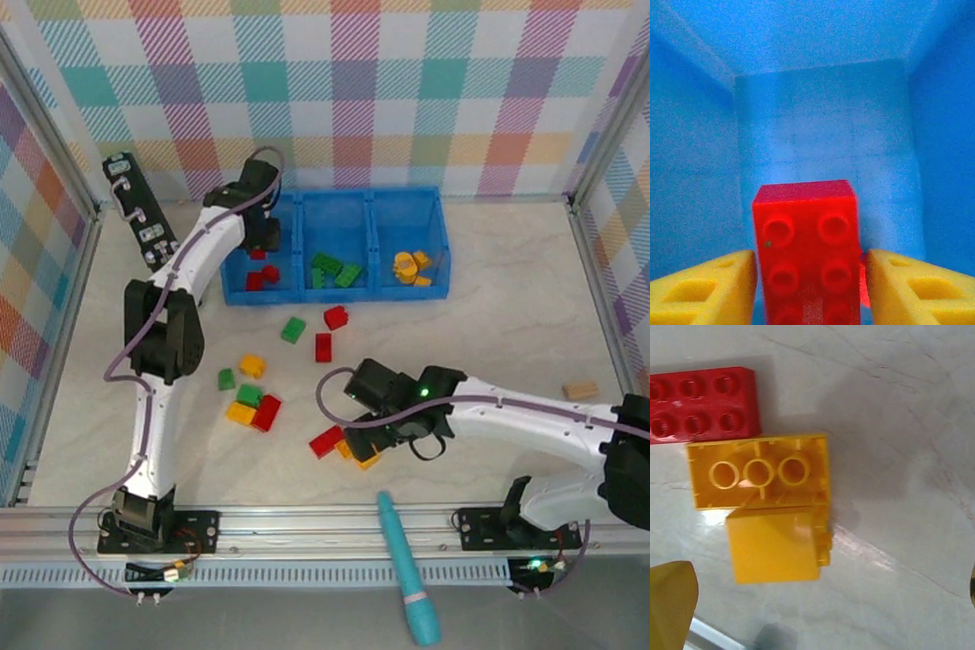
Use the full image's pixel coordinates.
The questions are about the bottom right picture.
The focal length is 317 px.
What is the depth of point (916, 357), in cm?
14.9
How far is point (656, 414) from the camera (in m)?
0.142
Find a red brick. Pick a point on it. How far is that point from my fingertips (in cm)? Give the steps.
Where the fingertips would meet: at (833, 577), depth ≈ 9.3 cm
Red brick: at (683, 406), depth ≈ 14.2 cm
Ahead = object depth − fingertip depth = 14.2 − 9.3 = 4.9 cm
Right of the fingertips ≈ -6.7 cm
Down from the fingertips ≈ -5.8 cm
Straight-line distance = √(ahead² + right² + down²) = √(4.9² + (-6.7)² + (-5.8)²) = 10.1 cm
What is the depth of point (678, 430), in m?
0.146
